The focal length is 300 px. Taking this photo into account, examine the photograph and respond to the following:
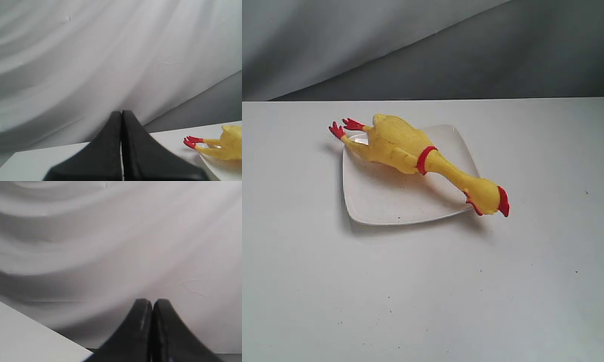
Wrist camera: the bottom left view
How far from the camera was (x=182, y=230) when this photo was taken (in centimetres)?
91.8

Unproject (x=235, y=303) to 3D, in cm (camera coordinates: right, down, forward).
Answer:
(34.6, 9.9, 90.2)

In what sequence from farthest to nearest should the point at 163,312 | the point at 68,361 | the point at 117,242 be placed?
the point at 117,242 → the point at 68,361 → the point at 163,312

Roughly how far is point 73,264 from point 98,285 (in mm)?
107

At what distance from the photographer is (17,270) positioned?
3.540 feet

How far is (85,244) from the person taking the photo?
1.001m

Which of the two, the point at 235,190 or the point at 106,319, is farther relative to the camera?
the point at 106,319

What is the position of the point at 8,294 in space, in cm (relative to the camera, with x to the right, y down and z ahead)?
(-40.0, 8.0, 114.8)

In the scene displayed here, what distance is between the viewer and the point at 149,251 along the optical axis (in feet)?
3.127

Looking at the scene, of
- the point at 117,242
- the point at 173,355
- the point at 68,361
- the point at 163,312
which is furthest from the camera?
the point at 117,242

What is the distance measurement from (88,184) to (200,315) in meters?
0.542

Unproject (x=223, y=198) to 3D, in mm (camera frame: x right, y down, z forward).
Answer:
(302, -215, 861)

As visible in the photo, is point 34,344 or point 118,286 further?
point 118,286

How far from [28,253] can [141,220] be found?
417mm

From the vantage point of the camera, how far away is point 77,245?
1.012 metres

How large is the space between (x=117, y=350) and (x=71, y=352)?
793mm

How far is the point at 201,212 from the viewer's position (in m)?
0.889

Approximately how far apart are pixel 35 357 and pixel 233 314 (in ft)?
1.863

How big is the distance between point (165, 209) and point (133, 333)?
867 millimetres

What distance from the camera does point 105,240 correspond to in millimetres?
976

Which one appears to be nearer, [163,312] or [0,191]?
[163,312]

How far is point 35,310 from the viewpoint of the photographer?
3.700ft

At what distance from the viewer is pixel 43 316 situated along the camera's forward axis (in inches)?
43.85
